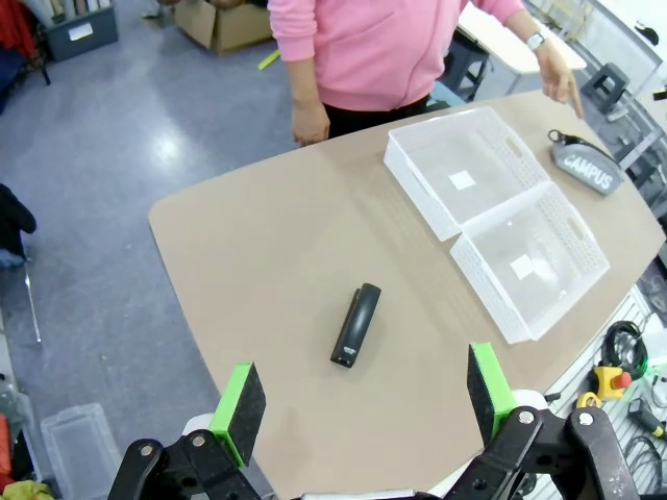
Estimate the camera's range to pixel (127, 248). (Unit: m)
1.45 meters

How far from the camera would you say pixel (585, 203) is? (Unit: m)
0.78 meters

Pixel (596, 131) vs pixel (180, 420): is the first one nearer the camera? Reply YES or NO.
NO

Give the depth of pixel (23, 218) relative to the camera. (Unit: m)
1.21 meters

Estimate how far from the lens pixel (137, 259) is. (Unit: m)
1.44 meters

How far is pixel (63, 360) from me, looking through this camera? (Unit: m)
1.19 meters

